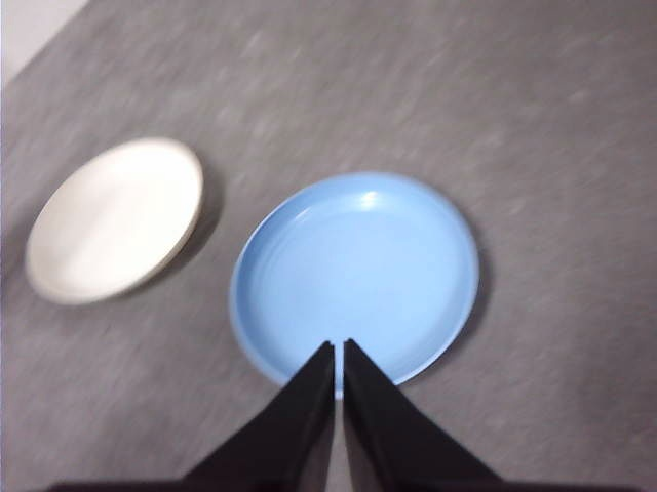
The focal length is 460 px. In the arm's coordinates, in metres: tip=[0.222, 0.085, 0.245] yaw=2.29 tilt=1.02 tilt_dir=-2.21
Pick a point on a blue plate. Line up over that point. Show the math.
Blue plate: at (363, 258)
Going straight down, the gripper lands at: (445, 485)
Offset right in the image ≈ -0.045 m
Offset up in the image ≈ 0.172 m
Image right, in the arm's axes = (cos(yaw), sin(yaw)) = (cos(2.29), sin(2.29)) = (-0.659, 0.752)
Image up, in the arm's axes = (-sin(yaw), cos(yaw)) = (-0.752, -0.659)
Move = offset right × image right + offset up × image up = -0.045 × (-0.659, 0.752) + 0.172 × (-0.752, -0.659) = (-0.100, -0.147) m
Target = tip + move = (0.222, 0.085) + (-0.100, -0.147) = (0.122, -0.062) m
Distance to move = √((-0.100)² + (-0.147)²) = 0.178 m
Lined up already (within 0.02 m)? 0.178 ≥ 0.02, so no
